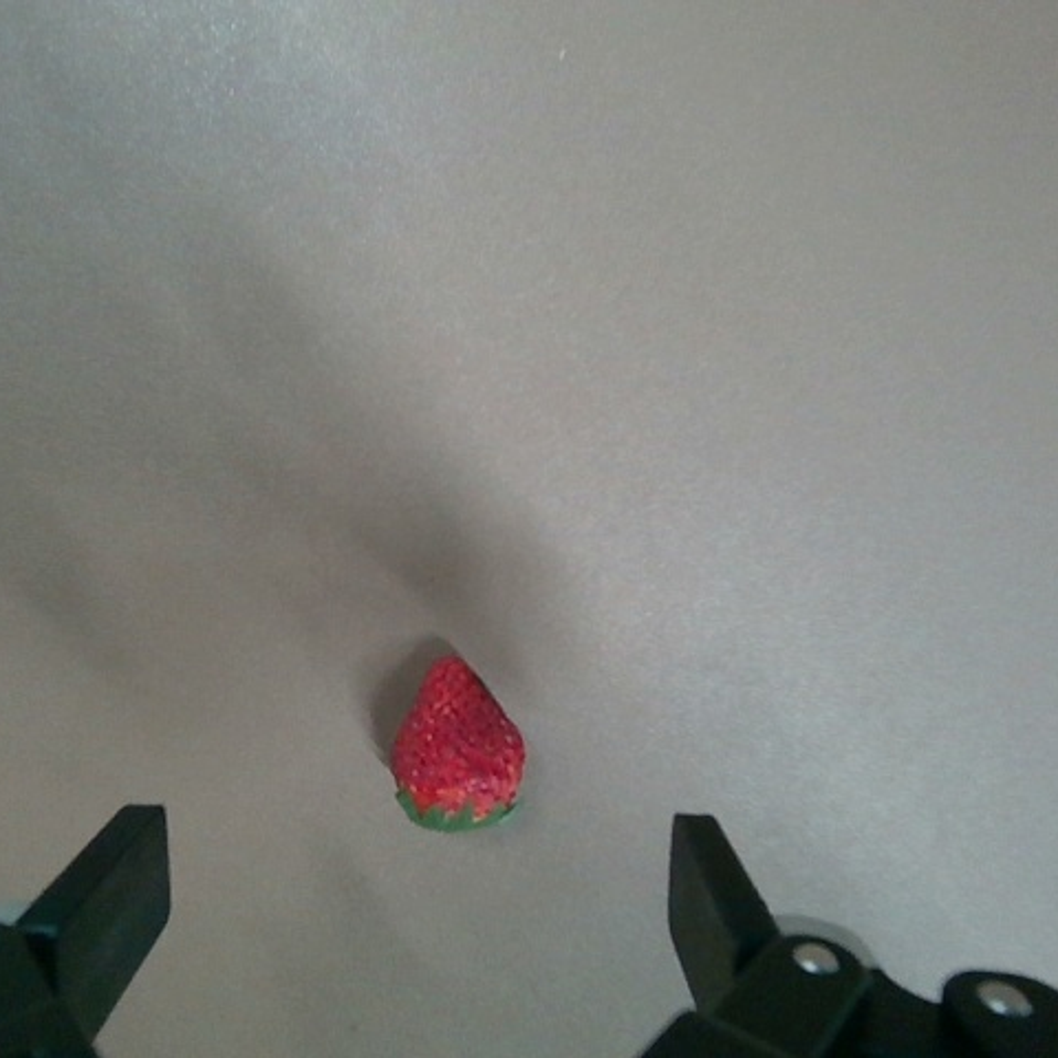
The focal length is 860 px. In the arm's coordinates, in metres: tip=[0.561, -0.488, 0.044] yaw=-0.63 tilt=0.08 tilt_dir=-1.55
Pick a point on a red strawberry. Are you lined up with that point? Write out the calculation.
Red strawberry: at (459, 754)
Going straight down, the gripper lands at: (422, 799)
Error right in the picture ≈ 0.008 m
Error up in the picture ≈ 0.009 m
Picture right, in the arm's axes = (cos(yaw), sin(yaw)) = (cos(-0.63), sin(-0.63)) = (0.808, -0.589)
Picture up, in the arm's axes = (-sin(yaw), cos(yaw)) = (0.589, 0.808)
Move = error right * picture right + error up * picture up = 0.008 * (0.808, -0.589) + 0.009 * (0.589, 0.808) = (0.012, 0.003) m
New position = tip + move = (0.561, -0.488) + (0.012, 0.003) = (0.573, -0.485) m
Length of the move = sqrt(0.012^2 + 0.003^2) = 0.012 m
Lined up (within 0.02 m)? 0.012 < 0.02, so yes
